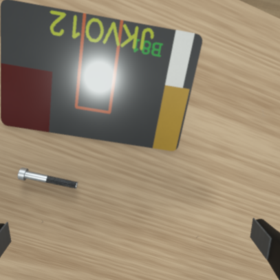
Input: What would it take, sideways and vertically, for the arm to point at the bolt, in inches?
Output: left: 1.7 inches, up: 0.6 inches
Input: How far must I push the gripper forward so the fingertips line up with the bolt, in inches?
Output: approx. 0.8 inches
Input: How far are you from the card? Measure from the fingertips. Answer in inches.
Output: approx. 2.8 inches
